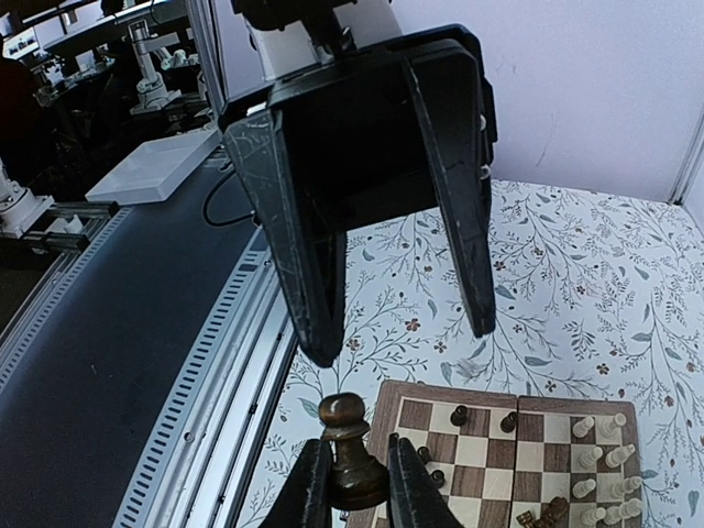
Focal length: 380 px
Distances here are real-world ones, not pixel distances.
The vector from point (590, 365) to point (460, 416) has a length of 0.198m.
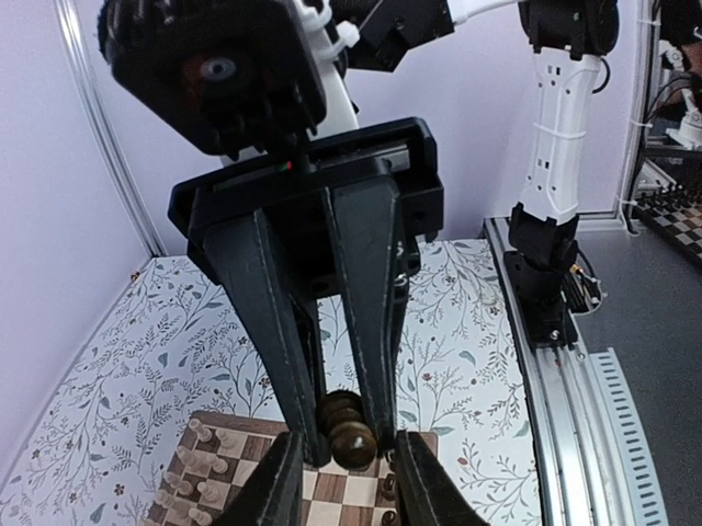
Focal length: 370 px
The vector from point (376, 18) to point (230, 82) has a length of 0.123m.
